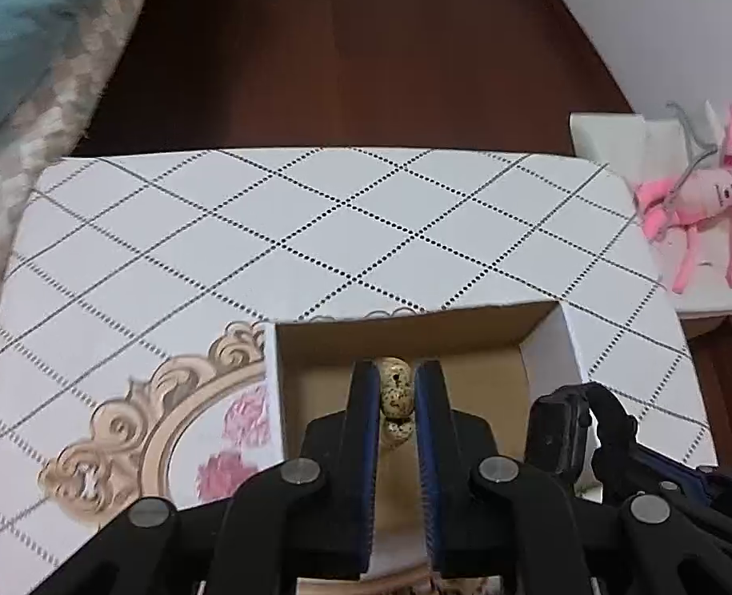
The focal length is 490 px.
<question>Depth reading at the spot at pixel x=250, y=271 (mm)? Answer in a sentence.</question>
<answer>The distance from the camera to the spot at pixel x=250, y=271 is 350 millimetres.</answer>
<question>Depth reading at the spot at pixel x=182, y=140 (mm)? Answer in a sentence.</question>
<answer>The distance from the camera to the spot at pixel x=182, y=140 is 954 millimetres.</answer>
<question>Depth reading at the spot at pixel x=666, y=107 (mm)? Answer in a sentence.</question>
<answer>The distance from the camera to the spot at pixel x=666, y=107 is 880 millimetres.</answer>
